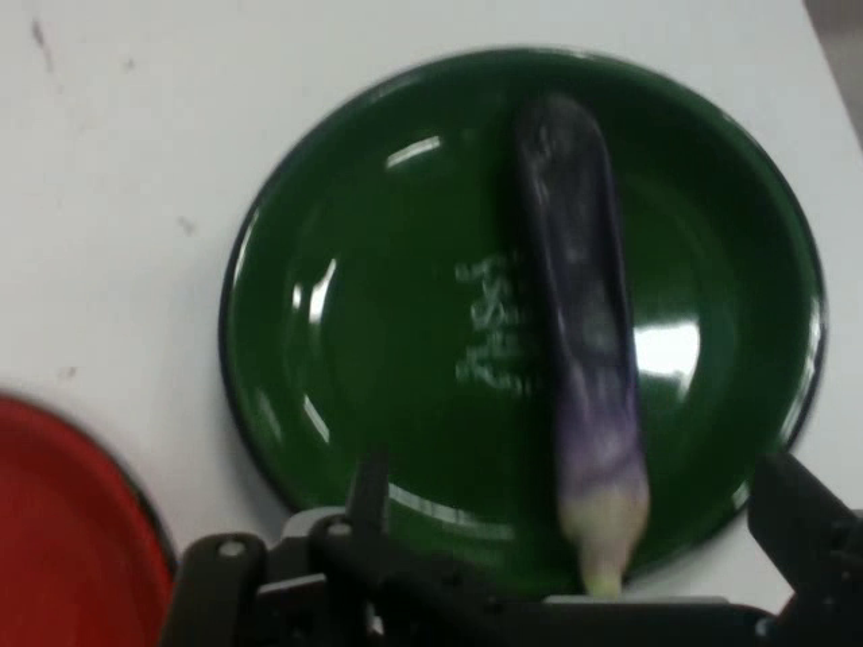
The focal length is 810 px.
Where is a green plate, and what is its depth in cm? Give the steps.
Position in the image: (379, 303)
Endpoints: (250, 208), (805, 411)
Span in pixels = √((805 − 250)² + (411 − 208)²) = 591 px
Real span ≈ 22.1 cm
Distance from the camera = focal length × real span / span in pixels = 810 × 22.1 / 591 = 30.3 cm
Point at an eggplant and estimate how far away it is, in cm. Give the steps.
Position in the image: (561, 151)
Endpoints: (551, 349), (632, 339)
Span in pixels = √((632 − 551)² + (349 − 339)²) = 82 px
Real span ≈ 3.0 cm
Distance from the camera = focal length × real span / span in pixels = 810 × 3.0 / 82 = 29.6 cm
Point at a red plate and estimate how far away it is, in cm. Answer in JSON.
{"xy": [85, 560], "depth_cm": 30.5}
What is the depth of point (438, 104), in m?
0.347
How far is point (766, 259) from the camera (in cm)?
31.7
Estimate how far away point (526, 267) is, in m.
0.334
